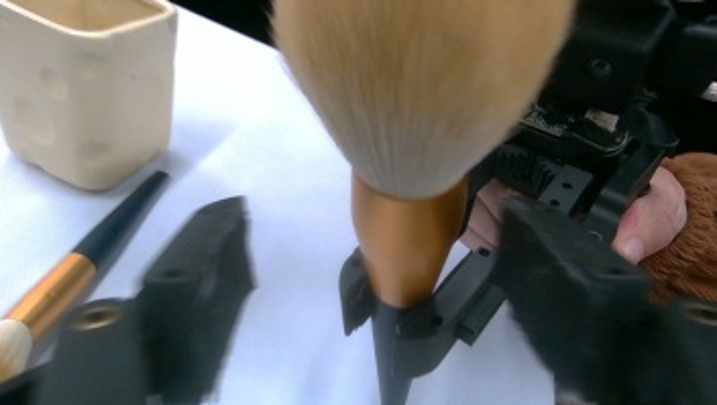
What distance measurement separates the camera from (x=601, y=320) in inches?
2.70

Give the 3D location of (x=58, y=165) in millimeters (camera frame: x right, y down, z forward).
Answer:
(-184, -22, 258)

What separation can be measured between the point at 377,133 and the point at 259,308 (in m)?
0.204

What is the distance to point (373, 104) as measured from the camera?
2.37 inches

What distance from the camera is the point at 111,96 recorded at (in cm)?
23.4

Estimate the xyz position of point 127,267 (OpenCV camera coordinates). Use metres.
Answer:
(-0.132, 0.037, 0.243)

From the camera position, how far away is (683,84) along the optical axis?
5.97 inches

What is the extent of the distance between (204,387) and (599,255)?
71mm

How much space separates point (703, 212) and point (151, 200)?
0.311 m

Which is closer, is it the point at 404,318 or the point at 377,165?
the point at 377,165

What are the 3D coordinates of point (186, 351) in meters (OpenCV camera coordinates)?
(-0.029, 0.025, 0.072)

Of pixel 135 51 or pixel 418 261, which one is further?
pixel 135 51

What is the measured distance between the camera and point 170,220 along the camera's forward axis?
27.8 cm

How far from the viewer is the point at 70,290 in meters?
0.208

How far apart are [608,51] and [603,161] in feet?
0.118

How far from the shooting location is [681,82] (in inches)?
5.97

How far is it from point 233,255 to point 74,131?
0.207 meters

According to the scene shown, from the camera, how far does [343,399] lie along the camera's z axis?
8.96 inches

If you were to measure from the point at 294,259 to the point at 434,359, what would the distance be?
0.587 feet

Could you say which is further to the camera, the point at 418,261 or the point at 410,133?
the point at 418,261

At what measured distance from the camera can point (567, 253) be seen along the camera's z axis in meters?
0.077

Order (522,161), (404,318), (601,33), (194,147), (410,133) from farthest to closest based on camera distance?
(194,147)
(522,161)
(601,33)
(404,318)
(410,133)

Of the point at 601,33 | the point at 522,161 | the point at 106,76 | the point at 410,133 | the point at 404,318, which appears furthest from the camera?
the point at 106,76
